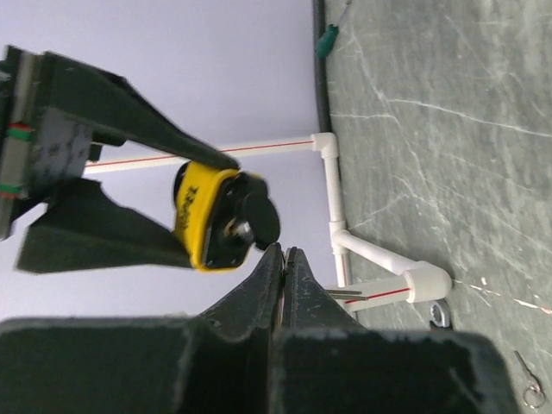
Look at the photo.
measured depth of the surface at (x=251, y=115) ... 764 millimeters.
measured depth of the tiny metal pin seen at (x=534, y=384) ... 275 millimeters.
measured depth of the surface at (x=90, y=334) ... 35 millimeters.
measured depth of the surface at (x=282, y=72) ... 769 millimeters.
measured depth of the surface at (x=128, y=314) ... 728 millimeters.
